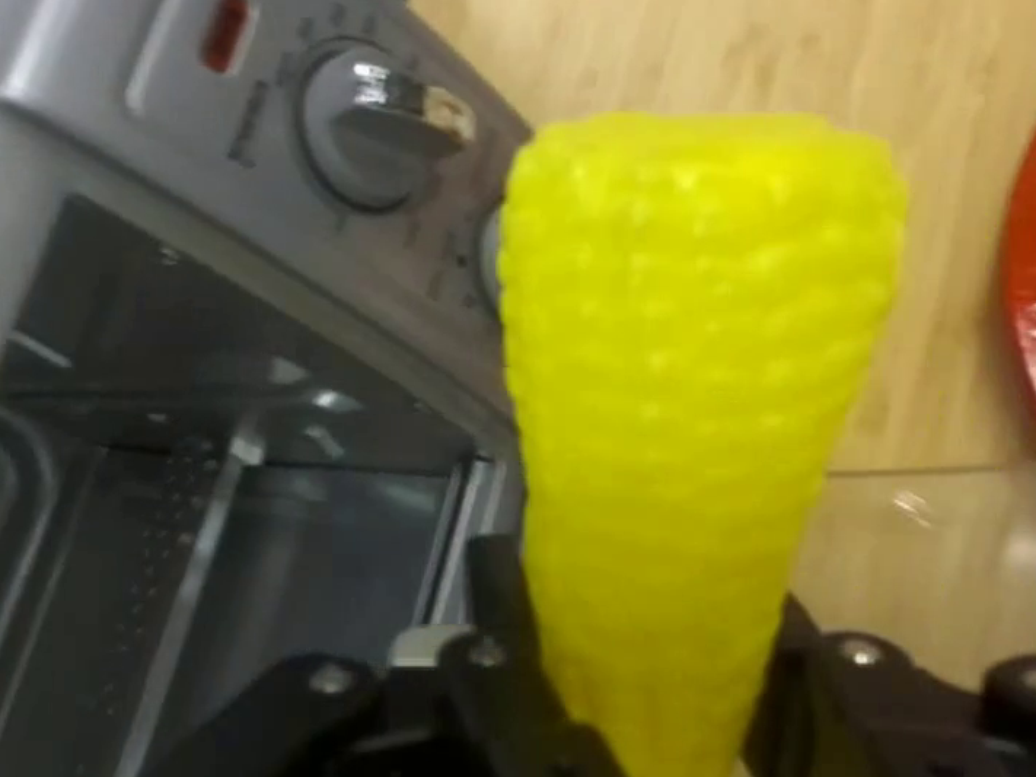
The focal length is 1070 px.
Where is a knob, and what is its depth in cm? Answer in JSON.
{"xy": [383, 120], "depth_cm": 25.6}
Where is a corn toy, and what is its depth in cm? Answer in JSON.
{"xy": [700, 229], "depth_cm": 10.5}
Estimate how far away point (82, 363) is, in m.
0.340
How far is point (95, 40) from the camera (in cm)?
22.6
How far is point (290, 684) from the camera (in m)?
0.118
